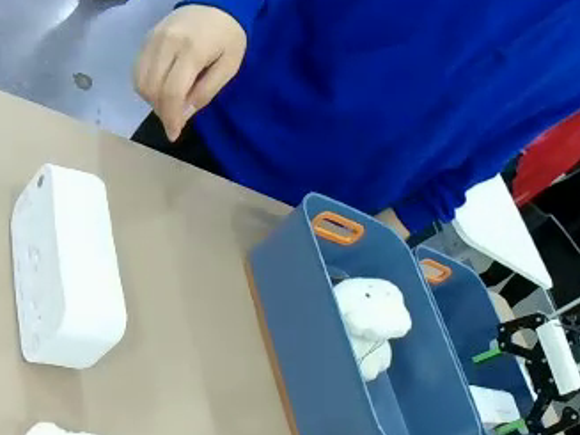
When you look at this picture and think about how far things are from the camera, which would you say is nearer, the point at (125, 245) or the point at (11, 354)?
A: the point at (125, 245)
B: the point at (11, 354)
Answer: B
I'm wondering how far the point at (130, 20) is from the point at (9, 416).
A: 1111.4 centimetres
B: 262.2 centimetres
C: 539.8 centimetres
D: 2288.4 centimetres
Answer: B
ok so the point at (384, 403) and the point at (9, 416), which one is further away from the camera in this shot
A: the point at (9, 416)
B: the point at (384, 403)
Answer: B
What's the as-the-crow-flies distance from the point at (54, 11) to the point at (384, 403)?
A: 225.4 centimetres
B: 111.9 centimetres
Answer: A
From this vantage point, how far off is the point at (130, 20)?
A: 436.7 centimetres
B: 1104.8 centimetres
C: 274.6 centimetres
D: 694.6 centimetres
Answer: C
Could you estimate how far the point at (54, 66) is from the camera?
A: 518.4 centimetres
B: 338.7 centimetres
C: 221.2 centimetres
D: 144.5 centimetres
Answer: C
